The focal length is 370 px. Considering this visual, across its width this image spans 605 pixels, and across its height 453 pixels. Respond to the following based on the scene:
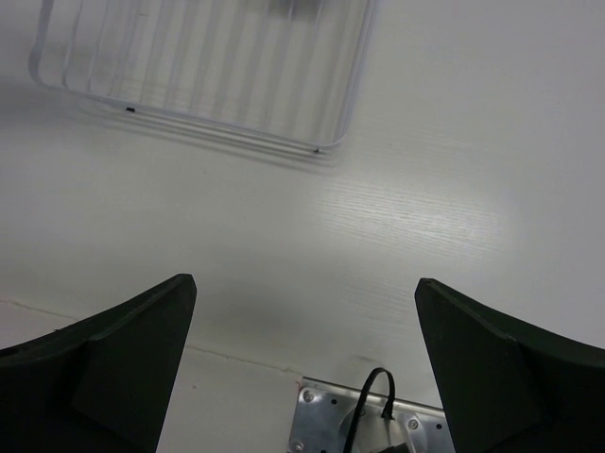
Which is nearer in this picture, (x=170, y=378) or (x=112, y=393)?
(x=112, y=393)

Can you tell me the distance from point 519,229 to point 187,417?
17.42 inches

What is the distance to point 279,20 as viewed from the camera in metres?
0.438

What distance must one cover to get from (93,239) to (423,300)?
438 millimetres

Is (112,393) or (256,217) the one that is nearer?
(112,393)

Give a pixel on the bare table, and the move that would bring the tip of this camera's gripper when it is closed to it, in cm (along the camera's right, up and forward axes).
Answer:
(304, 283), offset (-0.2, -4.0, 28.4)

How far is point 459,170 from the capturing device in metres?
0.421

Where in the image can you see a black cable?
(390, 390)

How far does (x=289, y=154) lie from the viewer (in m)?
0.436

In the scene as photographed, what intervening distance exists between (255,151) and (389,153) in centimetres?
15.6

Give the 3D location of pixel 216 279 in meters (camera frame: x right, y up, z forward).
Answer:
(-0.109, -0.058, 0.440)

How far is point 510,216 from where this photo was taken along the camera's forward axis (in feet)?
1.368

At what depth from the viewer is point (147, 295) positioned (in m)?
0.117

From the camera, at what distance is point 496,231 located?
0.418m

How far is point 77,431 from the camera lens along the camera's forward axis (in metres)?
0.075

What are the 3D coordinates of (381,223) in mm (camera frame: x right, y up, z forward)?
(83, 9, 427)

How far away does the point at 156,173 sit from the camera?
1.468 feet

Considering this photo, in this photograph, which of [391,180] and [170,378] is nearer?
[170,378]

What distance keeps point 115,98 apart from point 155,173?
10.5 centimetres
